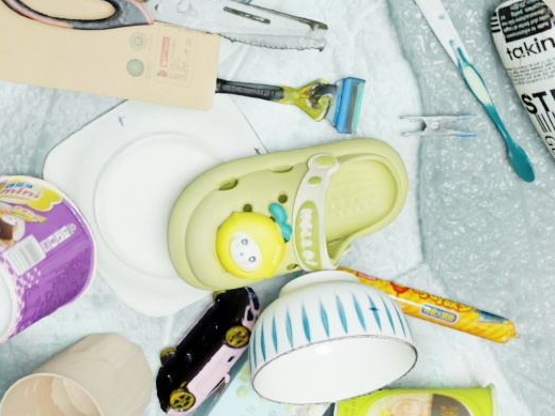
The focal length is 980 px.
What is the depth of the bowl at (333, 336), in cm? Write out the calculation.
Edge pixels: (248, 349), (416, 350)
Physical size ≈ 11.7 cm
Apparent size = √((416 − 248)² + (350 − 349)²) = 168 px
Distance = focal length × physical size ÷ apparent size = 980 × 11.7 ÷ 168 = 68.2 cm
